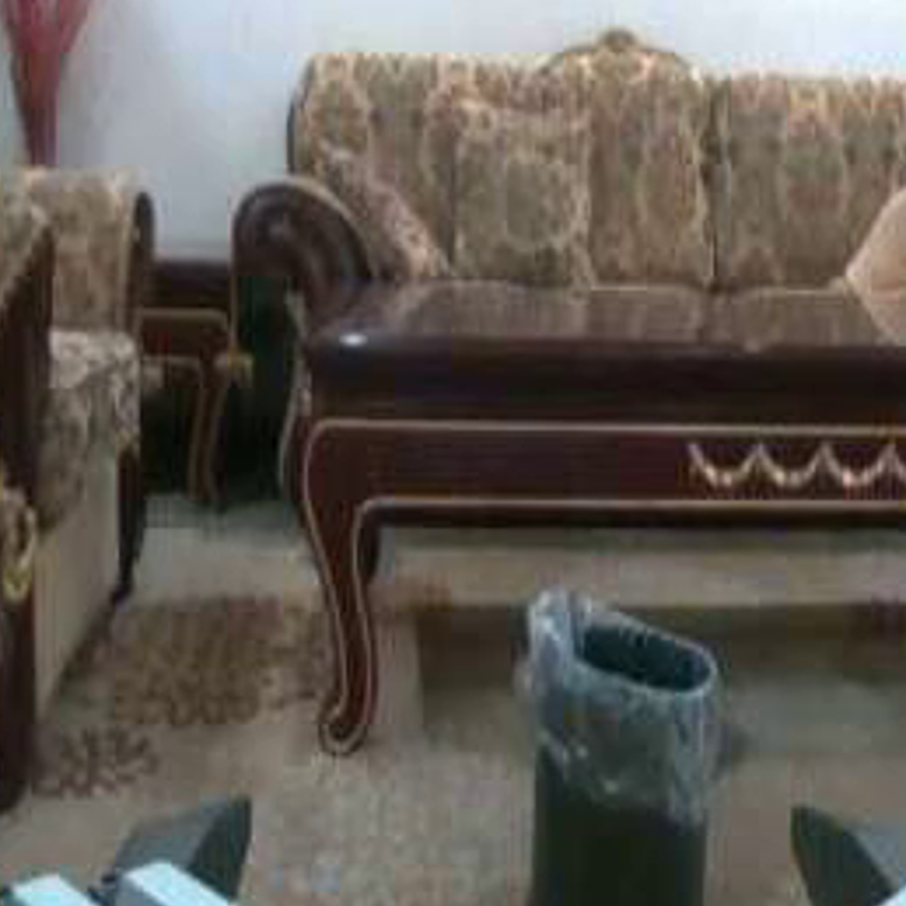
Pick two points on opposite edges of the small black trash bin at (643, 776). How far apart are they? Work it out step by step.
True size ~ 21.0 cm
Edge pixels: (533, 776), (715, 776)
Size in pixels = 715 - 533 = 182 px
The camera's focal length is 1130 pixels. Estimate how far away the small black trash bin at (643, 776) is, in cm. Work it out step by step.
Depth = focal length * true size / size in pixels = 1130 * 21.0 / 182 = 130.4 cm
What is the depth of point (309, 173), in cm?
303.4
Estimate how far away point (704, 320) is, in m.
2.078
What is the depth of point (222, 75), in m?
3.602
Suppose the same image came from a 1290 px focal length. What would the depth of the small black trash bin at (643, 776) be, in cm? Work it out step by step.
Depth = focal length * true size / size in pixels = 1290 * 21.0 / 182 = 148.8 cm
